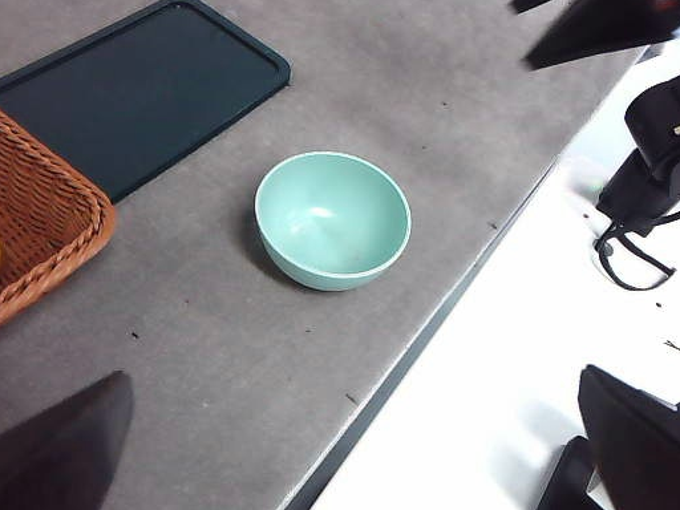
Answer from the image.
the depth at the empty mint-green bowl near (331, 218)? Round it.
52 centimeters
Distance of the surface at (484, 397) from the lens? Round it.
45 centimeters
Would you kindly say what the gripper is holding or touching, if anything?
The gripper doesn't appear to be holding or touching anything.
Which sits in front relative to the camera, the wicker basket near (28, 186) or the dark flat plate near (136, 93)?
the wicker basket
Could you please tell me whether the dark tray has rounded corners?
Yes, it does.
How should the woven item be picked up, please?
Gently, by its sturdy rim.
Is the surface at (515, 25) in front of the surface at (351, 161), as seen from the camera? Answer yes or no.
no
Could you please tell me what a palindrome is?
A palindrome is a word or phrase that reads the same forwards and backwards, such as "level".
